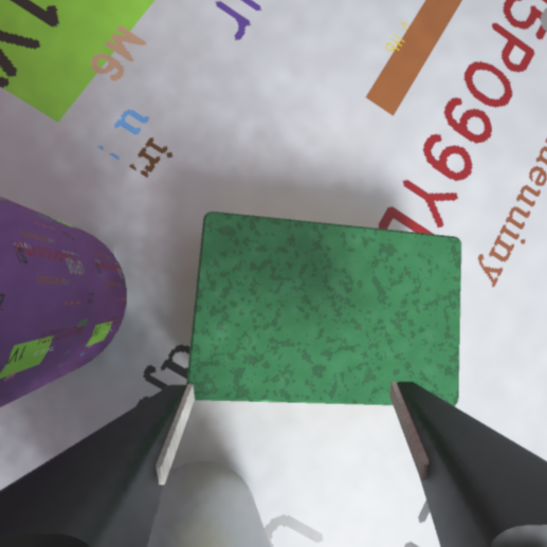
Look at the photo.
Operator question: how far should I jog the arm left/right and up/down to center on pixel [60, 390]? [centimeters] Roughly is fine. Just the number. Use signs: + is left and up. (+10, -3)
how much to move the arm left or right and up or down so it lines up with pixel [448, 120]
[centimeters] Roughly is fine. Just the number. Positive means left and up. (-9, +8)
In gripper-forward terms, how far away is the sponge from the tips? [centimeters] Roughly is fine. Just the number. 3
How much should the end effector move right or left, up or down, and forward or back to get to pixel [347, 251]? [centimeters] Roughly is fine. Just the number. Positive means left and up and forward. (-2, +3, +4)
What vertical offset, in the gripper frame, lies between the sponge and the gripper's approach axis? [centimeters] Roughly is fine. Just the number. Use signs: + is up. +1
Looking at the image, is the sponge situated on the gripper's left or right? right
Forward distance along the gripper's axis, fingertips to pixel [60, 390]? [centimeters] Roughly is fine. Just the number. 4
